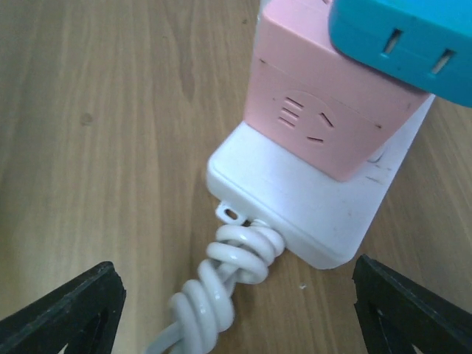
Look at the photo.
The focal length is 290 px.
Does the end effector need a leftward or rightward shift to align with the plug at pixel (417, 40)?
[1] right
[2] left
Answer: [1] right
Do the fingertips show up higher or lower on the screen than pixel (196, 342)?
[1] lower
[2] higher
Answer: [2] higher
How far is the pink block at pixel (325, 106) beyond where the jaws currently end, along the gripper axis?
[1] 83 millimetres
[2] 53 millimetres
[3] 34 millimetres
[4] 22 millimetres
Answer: [3] 34 millimetres
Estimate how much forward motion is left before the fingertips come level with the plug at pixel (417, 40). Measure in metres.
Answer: 0.007 metres
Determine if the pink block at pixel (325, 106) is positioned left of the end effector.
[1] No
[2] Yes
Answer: [1] No
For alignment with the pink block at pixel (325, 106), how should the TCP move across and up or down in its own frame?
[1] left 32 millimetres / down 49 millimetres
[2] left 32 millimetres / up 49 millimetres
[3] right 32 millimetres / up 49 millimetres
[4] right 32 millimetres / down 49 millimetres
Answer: [3] right 32 millimetres / up 49 millimetres
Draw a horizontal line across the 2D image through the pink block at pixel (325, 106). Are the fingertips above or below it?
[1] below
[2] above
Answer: [1] below
